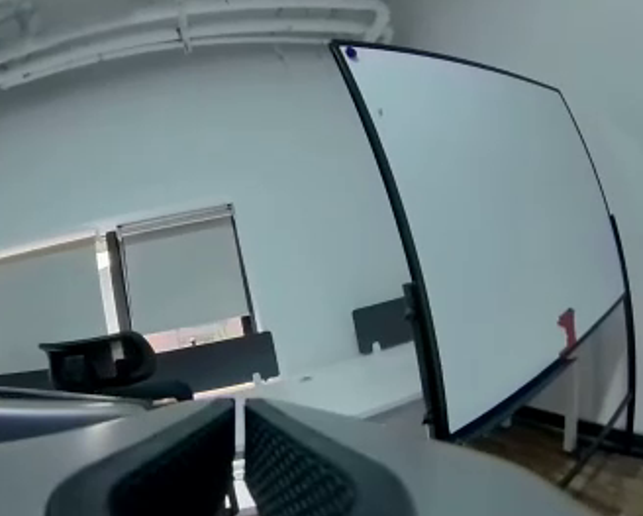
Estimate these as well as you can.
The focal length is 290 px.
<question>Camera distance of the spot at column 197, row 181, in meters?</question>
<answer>About 1.53 m</answer>
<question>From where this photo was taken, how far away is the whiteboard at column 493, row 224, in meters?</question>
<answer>About 0.67 m</answer>
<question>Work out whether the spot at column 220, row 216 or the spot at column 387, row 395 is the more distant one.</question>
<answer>The spot at column 220, row 216</answer>
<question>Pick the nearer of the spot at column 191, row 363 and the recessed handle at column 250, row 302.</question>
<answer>I can't answer that: there isn't a recessed handle in the photo.</answer>
